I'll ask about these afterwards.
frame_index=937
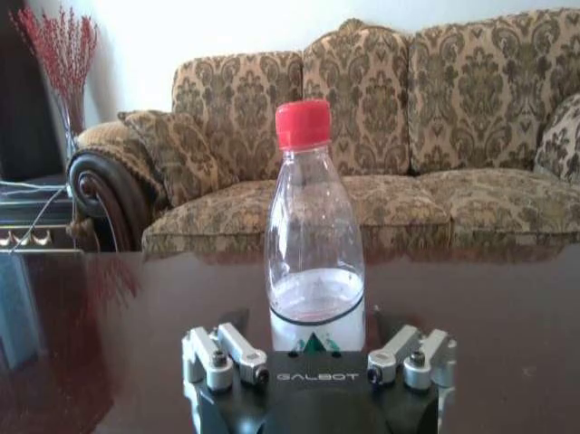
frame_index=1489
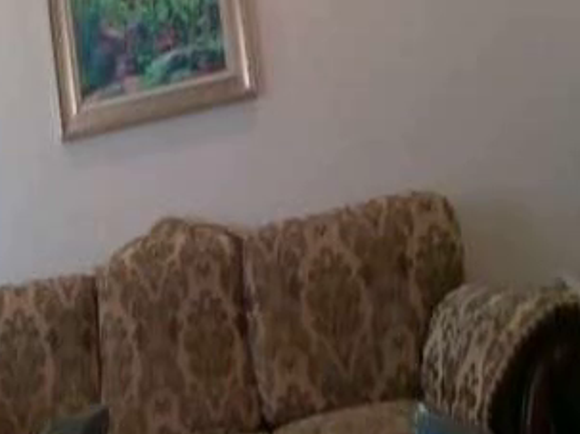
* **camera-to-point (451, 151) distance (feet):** 8.4
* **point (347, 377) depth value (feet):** 6.9
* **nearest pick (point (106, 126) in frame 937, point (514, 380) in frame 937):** point (514, 380) in frame 937
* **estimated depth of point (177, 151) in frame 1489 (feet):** 8.3
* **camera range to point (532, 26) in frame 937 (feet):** 4.3
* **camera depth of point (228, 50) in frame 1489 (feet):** 8.4
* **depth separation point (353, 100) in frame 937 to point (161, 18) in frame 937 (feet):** 1.4
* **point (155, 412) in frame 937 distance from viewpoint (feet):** 1.0
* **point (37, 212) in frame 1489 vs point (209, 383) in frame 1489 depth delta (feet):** 1.2
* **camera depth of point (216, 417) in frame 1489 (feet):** 6.8
